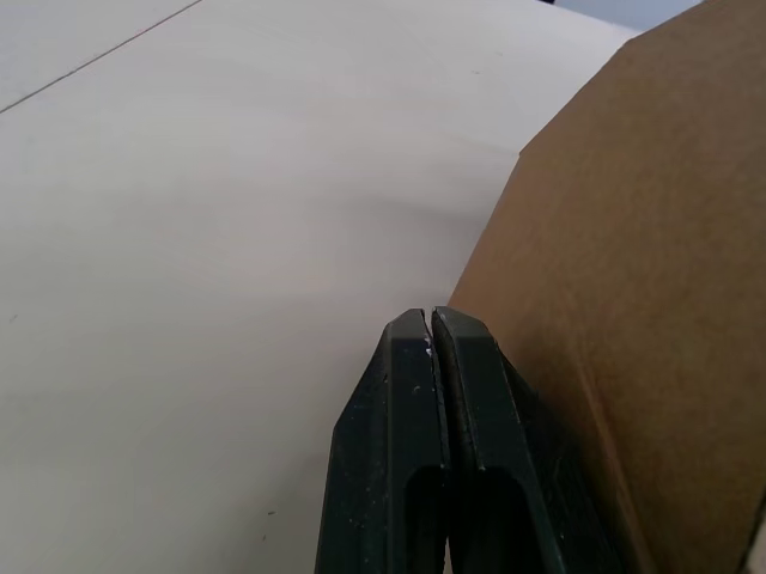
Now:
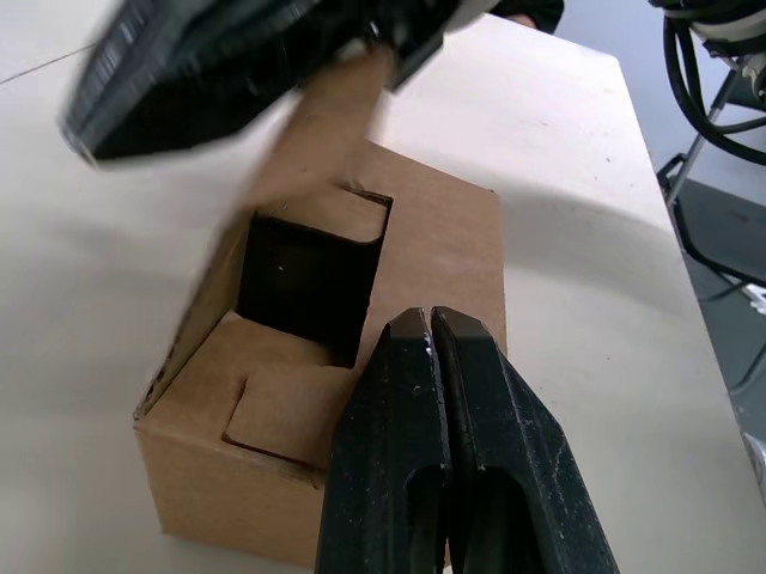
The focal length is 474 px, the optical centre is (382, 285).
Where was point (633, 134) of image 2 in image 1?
hidden
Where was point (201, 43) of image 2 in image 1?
moved
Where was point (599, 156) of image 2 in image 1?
hidden
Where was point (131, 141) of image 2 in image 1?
moved
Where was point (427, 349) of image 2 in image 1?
on the gripper
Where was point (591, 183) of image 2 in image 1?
hidden
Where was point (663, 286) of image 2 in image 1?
out of view
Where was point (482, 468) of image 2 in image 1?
on the gripper
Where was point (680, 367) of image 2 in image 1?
out of view
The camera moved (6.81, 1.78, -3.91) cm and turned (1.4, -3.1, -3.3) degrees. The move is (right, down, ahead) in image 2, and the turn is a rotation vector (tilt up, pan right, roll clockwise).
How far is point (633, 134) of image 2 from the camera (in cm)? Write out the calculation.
In image 1: hidden, so can't triangulate
Depth ≈ 42.0 cm
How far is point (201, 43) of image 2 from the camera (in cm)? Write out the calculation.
In image 1: it moved, so can't triangulate
Depth ≈ 7.5 cm
